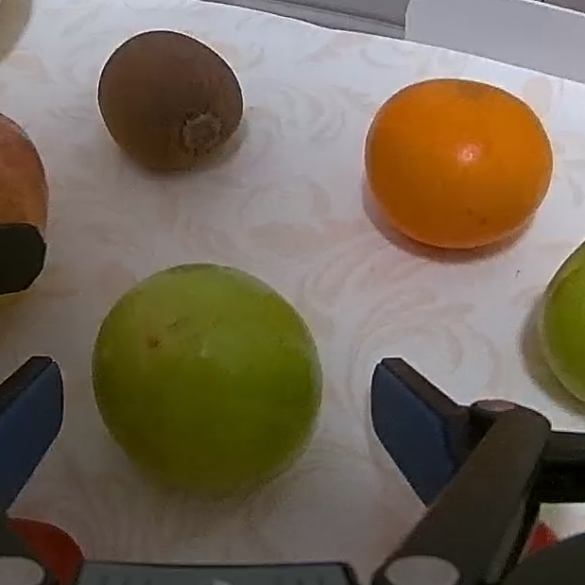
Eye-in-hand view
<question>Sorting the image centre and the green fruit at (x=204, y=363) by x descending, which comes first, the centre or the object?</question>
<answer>The centre</answer>
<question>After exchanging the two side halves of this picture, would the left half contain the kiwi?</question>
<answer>No</answer>
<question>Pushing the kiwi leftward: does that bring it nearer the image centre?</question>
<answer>No</answer>
